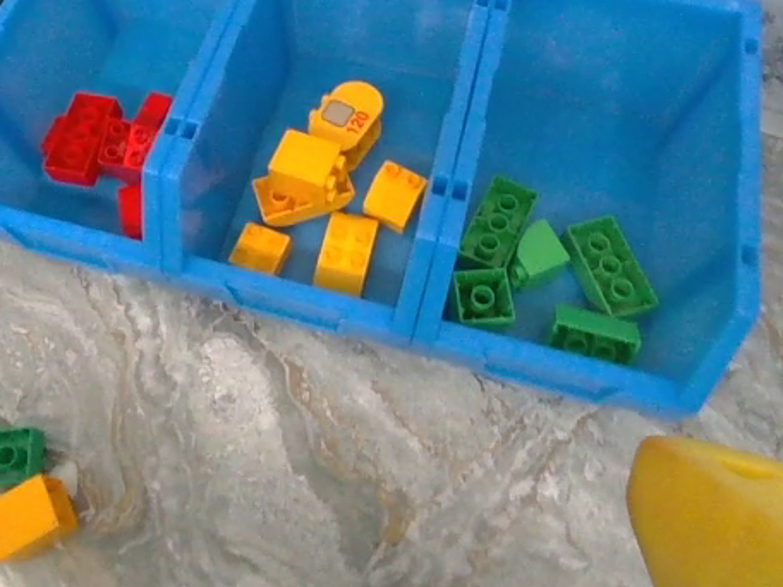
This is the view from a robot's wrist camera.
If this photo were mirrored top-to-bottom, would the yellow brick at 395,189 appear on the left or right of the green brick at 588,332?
left

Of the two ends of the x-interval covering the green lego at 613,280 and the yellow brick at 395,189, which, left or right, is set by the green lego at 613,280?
right

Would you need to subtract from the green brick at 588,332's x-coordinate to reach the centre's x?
yes

